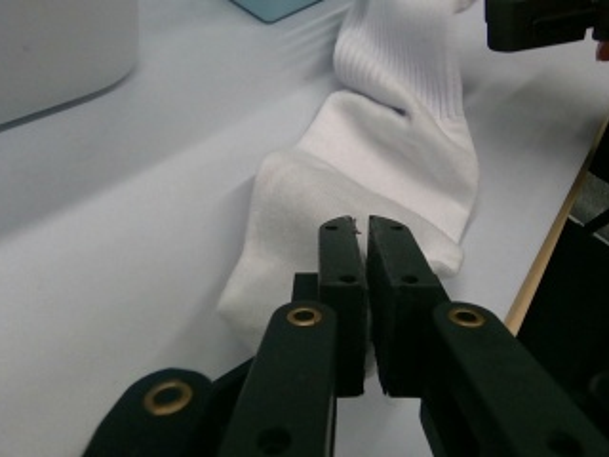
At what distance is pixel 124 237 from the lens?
146 millimetres

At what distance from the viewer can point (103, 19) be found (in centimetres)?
15.2

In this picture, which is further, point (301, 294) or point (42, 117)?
point (42, 117)

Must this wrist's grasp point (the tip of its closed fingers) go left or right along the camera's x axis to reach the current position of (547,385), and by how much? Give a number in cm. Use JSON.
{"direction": "right", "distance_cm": 1.9}

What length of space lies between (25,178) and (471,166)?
18.1 centimetres

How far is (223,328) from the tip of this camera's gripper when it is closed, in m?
0.050

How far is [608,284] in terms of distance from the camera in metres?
0.254

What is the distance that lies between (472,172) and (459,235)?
0.107 feet

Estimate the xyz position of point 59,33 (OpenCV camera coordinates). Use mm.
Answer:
(-84, -67, 144)

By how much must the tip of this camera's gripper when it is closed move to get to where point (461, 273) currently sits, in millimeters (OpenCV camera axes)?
(51, 11, 55)

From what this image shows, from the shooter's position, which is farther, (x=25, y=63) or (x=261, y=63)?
(x=261, y=63)

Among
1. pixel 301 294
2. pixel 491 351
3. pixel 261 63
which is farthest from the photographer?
pixel 261 63

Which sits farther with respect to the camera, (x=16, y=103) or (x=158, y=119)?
(x=158, y=119)

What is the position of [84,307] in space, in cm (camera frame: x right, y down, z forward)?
(-6.8, 2.5, 13.1)

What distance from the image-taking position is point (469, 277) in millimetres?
168

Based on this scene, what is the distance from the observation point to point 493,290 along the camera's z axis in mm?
167

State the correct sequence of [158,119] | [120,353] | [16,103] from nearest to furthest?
[120,353] → [16,103] → [158,119]

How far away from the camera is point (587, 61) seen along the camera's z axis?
0.960 feet

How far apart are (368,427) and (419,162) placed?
11.3cm

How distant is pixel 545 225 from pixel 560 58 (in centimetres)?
16.7

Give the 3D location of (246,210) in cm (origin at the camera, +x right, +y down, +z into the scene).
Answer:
(-2.3, -0.7, 16.3)

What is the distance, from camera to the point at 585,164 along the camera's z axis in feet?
0.745

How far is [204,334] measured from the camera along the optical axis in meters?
0.133

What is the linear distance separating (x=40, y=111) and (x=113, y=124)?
0.088ft

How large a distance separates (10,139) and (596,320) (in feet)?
1.002

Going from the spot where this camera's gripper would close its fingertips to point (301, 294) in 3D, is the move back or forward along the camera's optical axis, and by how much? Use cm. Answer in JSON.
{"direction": "back", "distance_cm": 2.6}

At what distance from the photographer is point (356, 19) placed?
8.51 inches
